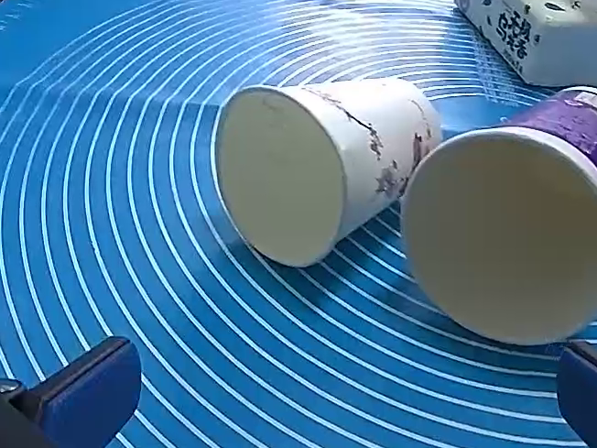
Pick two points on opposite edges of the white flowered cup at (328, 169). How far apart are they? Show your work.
Real size: about 5.9 cm
Endpoints: (323, 83), (333, 247)
Apparent size = sqrt((333 - 323)^2 + (247 - 83)^2) = 164 px
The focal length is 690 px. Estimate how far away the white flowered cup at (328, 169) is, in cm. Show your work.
Depth = focal length * real size / apparent size = 690 * 5.9 / 164 = 24.8 cm
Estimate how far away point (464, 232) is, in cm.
23.1
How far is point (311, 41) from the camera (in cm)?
42.3
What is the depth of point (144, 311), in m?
0.229
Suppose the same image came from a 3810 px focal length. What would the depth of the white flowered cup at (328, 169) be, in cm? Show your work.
Depth = focal length * real size / apparent size = 3810 * 5.9 / 164 = 137.1 cm
